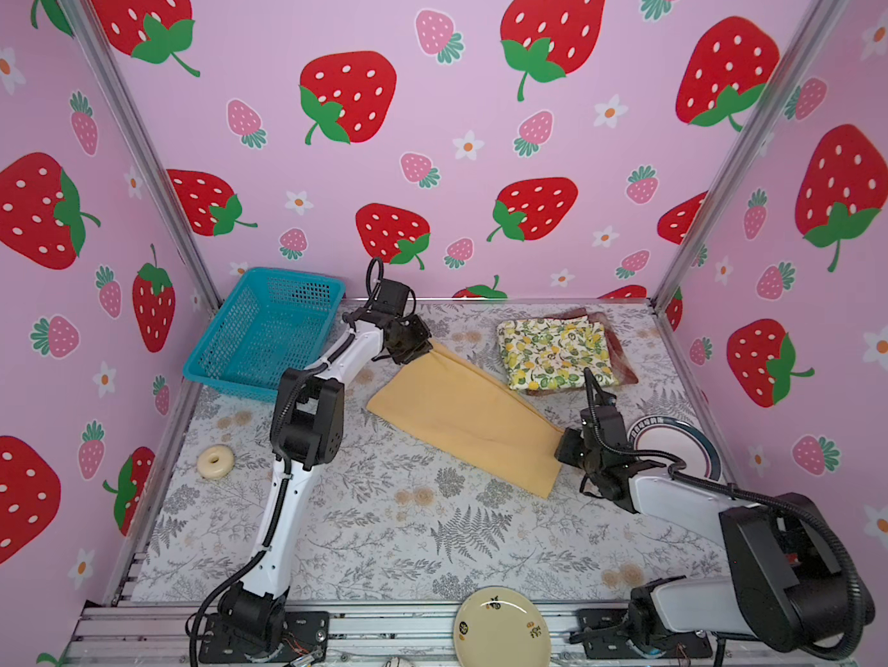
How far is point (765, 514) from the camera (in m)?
0.49
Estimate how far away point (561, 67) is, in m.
0.84
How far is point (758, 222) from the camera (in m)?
0.93
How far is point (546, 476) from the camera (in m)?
0.93
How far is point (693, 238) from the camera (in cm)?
110.3
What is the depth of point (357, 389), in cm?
107.3
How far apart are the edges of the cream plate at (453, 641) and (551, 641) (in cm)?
15.7
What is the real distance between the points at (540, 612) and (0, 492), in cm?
81.4
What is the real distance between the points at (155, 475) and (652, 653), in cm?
97.0
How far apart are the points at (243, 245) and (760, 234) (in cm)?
111.3
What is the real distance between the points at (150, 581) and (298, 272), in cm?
73.0
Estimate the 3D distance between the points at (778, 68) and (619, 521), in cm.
87.1
